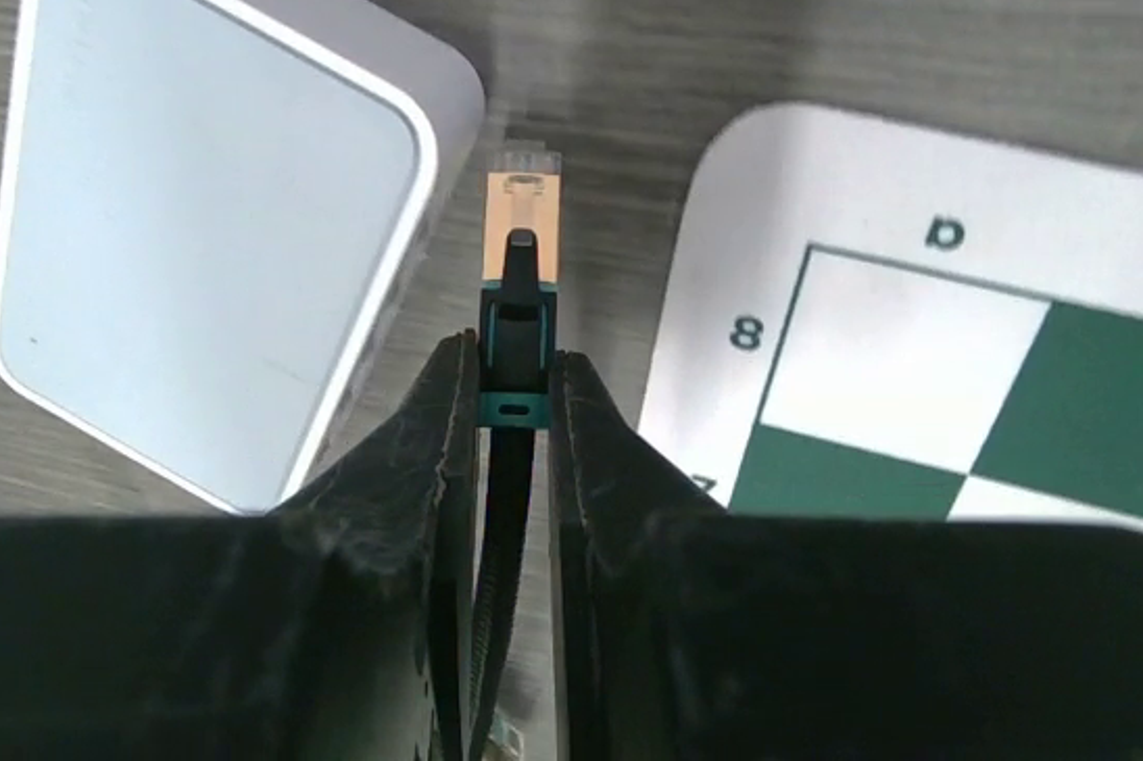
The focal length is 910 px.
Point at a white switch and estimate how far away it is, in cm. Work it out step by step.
Location: (201, 188)
Edge pixels: (6, 113), (396, 294)
Apparent size = √((396 - 6)² + (294 - 113)²) = 430 px
True size ≈ 7.2 cm
Depth = focal length × true size / apparent size = 910 × 7.2 / 430 = 15.2 cm
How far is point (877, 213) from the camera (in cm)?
14.0
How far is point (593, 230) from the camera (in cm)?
15.6
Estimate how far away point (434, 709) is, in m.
0.074
